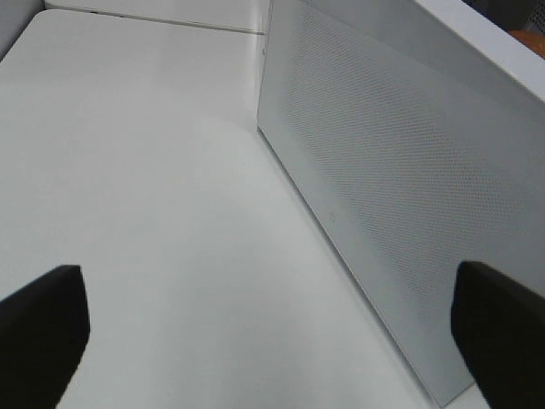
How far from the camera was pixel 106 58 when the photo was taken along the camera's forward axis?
1.916ft

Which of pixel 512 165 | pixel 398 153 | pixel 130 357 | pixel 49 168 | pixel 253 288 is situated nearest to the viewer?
pixel 512 165

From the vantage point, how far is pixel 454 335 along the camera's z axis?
124 mm

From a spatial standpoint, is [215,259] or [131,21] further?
[131,21]

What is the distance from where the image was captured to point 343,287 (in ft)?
1.34

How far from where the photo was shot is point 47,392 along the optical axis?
0.10m

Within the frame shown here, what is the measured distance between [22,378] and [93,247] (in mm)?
329

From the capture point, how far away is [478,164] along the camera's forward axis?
247 millimetres

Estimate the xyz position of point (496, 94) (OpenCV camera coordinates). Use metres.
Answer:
(0.111, -0.055, 0.224)

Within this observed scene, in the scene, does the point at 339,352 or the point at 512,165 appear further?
the point at 339,352

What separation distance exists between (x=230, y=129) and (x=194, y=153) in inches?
2.26

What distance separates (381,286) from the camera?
38.0 centimetres

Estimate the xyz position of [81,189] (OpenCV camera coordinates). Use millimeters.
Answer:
(-186, -15, 444)

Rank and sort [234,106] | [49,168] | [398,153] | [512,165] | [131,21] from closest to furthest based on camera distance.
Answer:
[512,165] < [398,153] < [49,168] < [234,106] < [131,21]

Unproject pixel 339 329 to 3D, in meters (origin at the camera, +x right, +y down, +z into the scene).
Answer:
(0.055, 0.103, 0.382)

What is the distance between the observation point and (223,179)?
47.3 cm

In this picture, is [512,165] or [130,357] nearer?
[512,165]

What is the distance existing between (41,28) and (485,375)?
67.8 cm

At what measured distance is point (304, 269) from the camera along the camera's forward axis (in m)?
0.41

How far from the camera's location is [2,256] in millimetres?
388

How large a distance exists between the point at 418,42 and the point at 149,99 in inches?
14.41

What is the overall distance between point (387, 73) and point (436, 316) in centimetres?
16.9

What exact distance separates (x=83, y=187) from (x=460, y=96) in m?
0.35
